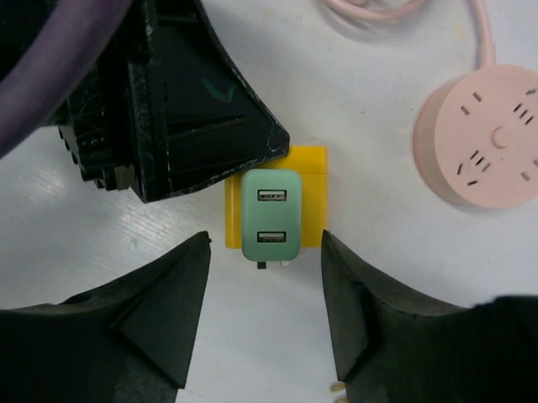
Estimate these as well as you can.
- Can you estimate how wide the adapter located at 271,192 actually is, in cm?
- Approx. 2.5cm
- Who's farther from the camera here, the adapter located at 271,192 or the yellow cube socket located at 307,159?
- The yellow cube socket
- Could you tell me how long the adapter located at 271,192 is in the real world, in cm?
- Approx. 3.9cm
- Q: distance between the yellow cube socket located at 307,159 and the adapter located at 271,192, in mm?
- Approx. 50mm
